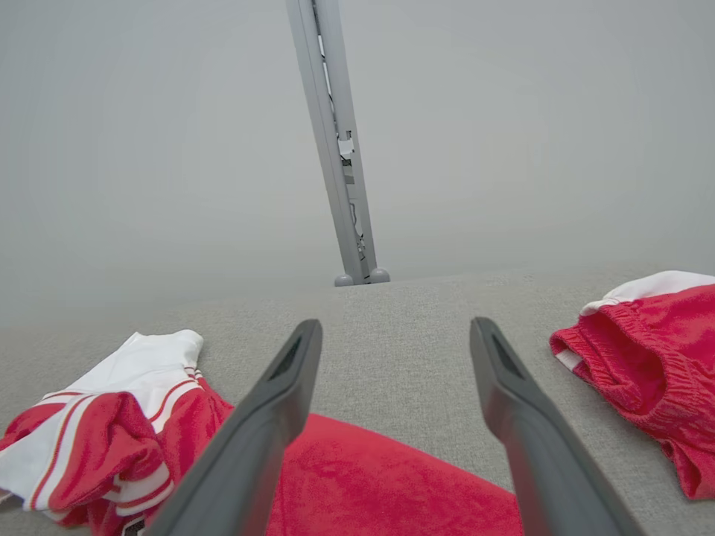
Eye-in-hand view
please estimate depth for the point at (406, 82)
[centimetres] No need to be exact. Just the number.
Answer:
59
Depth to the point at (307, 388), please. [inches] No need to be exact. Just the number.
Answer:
3
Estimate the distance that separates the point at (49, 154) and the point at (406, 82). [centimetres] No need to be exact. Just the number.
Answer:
62
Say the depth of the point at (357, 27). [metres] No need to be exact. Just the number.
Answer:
0.57
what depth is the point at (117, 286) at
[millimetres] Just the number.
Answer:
798
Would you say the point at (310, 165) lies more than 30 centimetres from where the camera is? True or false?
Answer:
True
